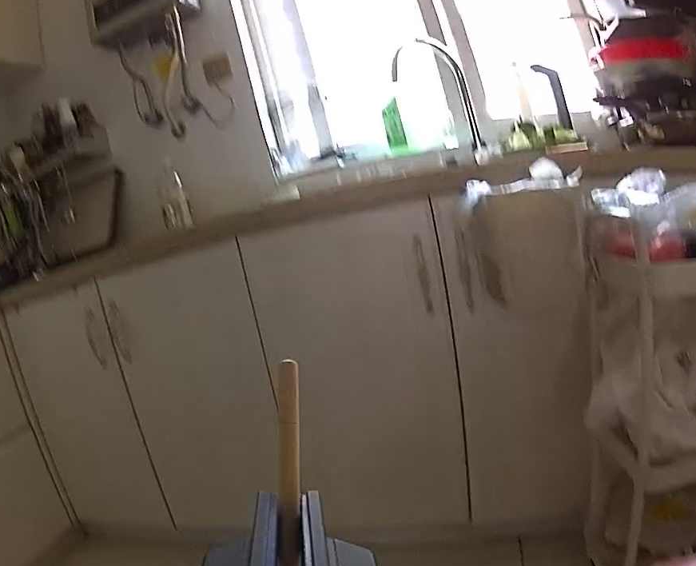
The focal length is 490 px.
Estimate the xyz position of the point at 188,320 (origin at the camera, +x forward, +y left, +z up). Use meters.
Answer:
(0.991, 0.331, -0.074)

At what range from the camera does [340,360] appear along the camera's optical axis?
939 mm

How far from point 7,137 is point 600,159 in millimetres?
1954

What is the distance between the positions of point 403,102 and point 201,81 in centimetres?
63.2

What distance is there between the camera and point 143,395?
1046mm

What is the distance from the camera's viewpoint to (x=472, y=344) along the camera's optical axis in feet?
2.883

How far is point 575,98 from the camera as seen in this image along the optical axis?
1291 millimetres

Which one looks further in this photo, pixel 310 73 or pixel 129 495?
pixel 310 73

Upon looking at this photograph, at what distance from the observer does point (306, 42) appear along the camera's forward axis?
1467 millimetres

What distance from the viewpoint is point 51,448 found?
1.145 m

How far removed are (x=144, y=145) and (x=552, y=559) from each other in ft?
5.453

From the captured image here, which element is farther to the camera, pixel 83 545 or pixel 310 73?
pixel 310 73

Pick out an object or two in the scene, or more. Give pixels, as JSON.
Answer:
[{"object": "single chopstick", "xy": [288, 437]}]

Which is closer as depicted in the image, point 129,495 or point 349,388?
point 349,388

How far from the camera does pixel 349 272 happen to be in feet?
2.985

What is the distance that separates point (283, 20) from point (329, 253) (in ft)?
3.337

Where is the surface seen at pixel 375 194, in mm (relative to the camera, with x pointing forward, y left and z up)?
(879, -50, 160)

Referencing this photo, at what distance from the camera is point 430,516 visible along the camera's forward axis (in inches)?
37.68
